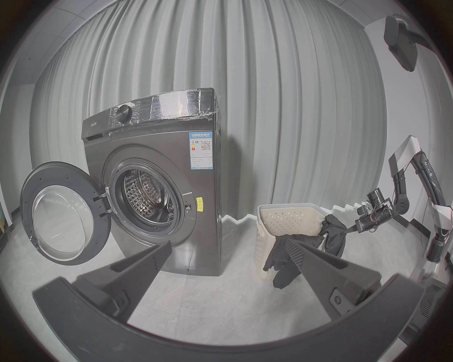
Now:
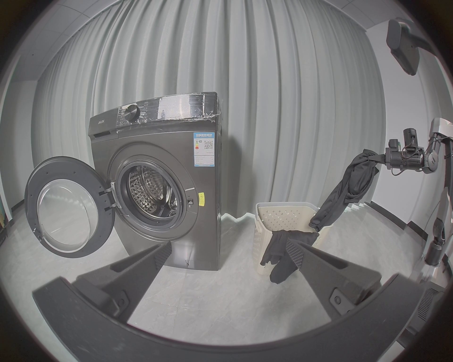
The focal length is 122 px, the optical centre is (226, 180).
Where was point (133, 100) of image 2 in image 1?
[126, 101]
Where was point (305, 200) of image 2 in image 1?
[307, 201]
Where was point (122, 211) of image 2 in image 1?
[118, 217]
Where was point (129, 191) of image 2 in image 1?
[124, 196]
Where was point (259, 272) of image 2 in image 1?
[261, 277]
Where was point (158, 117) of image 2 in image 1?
[151, 117]
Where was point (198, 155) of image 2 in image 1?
[194, 157]
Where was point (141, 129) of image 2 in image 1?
[134, 130]
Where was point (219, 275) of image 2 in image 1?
[221, 281]
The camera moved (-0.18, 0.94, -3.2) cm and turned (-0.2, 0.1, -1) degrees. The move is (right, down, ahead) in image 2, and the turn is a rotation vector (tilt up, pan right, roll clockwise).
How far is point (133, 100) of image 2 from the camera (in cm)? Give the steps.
Same point in image 1: (126, 101)
Lens distortion: too large to triangulate
Depth by eye: about 76.1 cm
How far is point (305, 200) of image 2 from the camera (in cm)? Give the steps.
Same point in image 1: (307, 201)
Lens distortion: too large to triangulate
Depth by eye: about 112.5 cm
